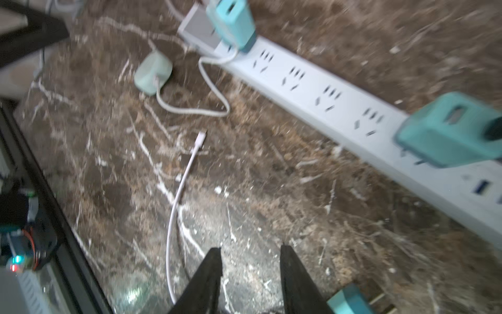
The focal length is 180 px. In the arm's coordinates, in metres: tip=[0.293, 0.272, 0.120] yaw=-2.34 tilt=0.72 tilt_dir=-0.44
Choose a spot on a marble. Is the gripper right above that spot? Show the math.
Marble: pixel (276, 188)
Going straight down, the gripper lands at: (278, 225)
Offset right in the image ≈ -0.001 m
Offset up in the image ≈ 0.038 m
Image right, in the arm's axes = (cos(yaw), sin(yaw)) = (cos(-2.34), sin(-2.34)) = (-0.696, -0.718)
Image up, in the arm's axes = (-sin(yaw), cos(yaw)) = (0.718, -0.696)
Move = offset right × image right + offset up × image up = -0.001 × (-0.696, -0.718) + 0.038 × (0.718, -0.696) = (0.028, -0.026) m
Goal = tip + move = (0.293, 0.272) + (0.028, -0.026) = (0.321, 0.246) m
Length of the move = √(0.028² + (-0.026)²) = 0.038 m
Lined up (within 0.02 m)? 0.038 ≥ 0.02, so no
